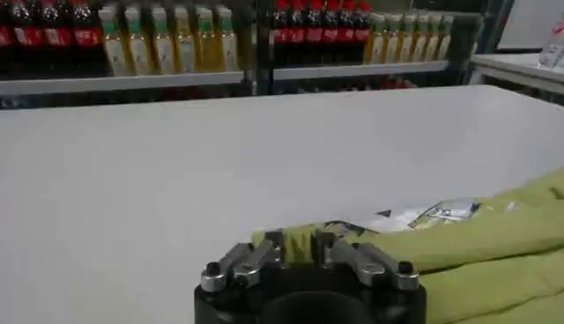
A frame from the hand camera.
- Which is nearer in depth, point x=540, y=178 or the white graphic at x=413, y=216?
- the white graphic at x=413, y=216
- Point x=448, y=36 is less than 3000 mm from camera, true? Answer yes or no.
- yes
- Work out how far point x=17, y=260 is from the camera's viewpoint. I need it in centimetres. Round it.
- 23 cm
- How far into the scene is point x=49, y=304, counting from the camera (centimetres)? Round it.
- 20 cm
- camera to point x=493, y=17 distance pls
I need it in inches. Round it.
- 84 in
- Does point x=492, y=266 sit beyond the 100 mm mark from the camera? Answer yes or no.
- yes
